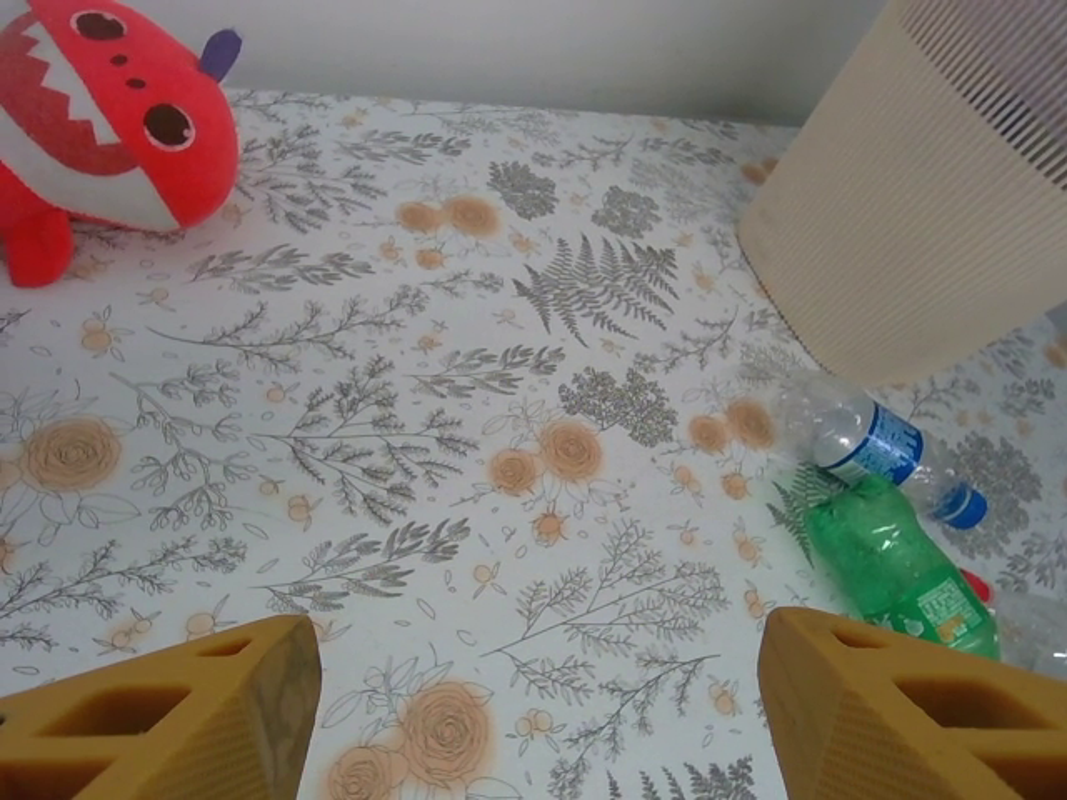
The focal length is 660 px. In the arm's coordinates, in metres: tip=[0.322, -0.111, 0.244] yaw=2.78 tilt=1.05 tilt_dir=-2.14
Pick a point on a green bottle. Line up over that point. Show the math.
Green bottle: at (906, 587)
Where the gripper would land: (363, 761)
Offset right in the image ≈ 0.290 m
Offset up in the image ≈ 0.089 m
Image right, in the arm's axes = (cos(yaw), sin(yaw)) = (cos(2.78), sin(2.78)) = (-0.935, 0.354)
Image up, in the arm's axes = (-sin(yaw), cos(yaw)) = (-0.354, -0.935)
Move = offset right * image right + offset up * image up = 0.290 * (-0.935, 0.354) + 0.089 * (-0.354, -0.935) = (-0.303, 0.019) m
Target = tip + move = (0.322, -0.111) + (-0.303, 0.019) = (0.019, -0.092) m
Distance to move = sqrt((-0.303)^2 + 0.019^2) = 0.304 m
Lined up before the move (within 0.02 m)? 0.304 >= 0.02, so no
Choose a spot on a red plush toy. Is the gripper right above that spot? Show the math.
Red plush toy: at (117, 120)
Where the gripper would land: (363, 761)
Offset right in the image ≈ -0.162 m
Offset up in the image ≈ 0.268 m
Image right, in the arm's axes = (cos(yaw), sin(yaw)) = (cos(2.78), sin(2.78)) = (-0.935, 0.354)
Image up, in the arm's axes = (-sin(yaw), cos(yaw)) = (-0.354, -0.935)
Move = offset right * image right + offset up * image up = -0.162 * (-0.935, 0.354) + 0.268 * (-0.354, -0.935) = (0.057, -0.308) m
Target = tip + move = (0.322, -0.111) + (0.057, -0.308) = (0.379, -0.419) m
Distance to move = sqrt(0.057^2 + (-0.308)^2) = 0.313 m
Lined up (within 0.02 m)? 0.313 >= 0.02, so no
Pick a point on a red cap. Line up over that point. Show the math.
Red cap: at (979, 587)
Where the gripper would land: (363, 761)
Offset right in the image ≈ 0.366 m
Offset up in the image ≈ 0.099 m
Image right, in the arm's axes = (cos(yaw), sin(yaw)) = (cos(2.78), sin(2.78)) = (-0.935, 0.354)
Image up, in the arm's axes = (-sin(yaw), cos(yaw)) = (-0.354, -0.935)
Move = offset right * image right + offset up * image up = 0.366 * (-0.935, 0.354) + 0.099 * (-0.354, -0.935) = (-0.377, 0.037) m
Target = tip + move = (0.322, -0.111) + (-0.377, 0.037) = (-0.055, -0.074) m
Distance to move = sqrt((-0.377)^2 + 0.037^2) = 0.379 m
Lined up before the move (within 0.02 m)? 0.379 >= 0.02, so no
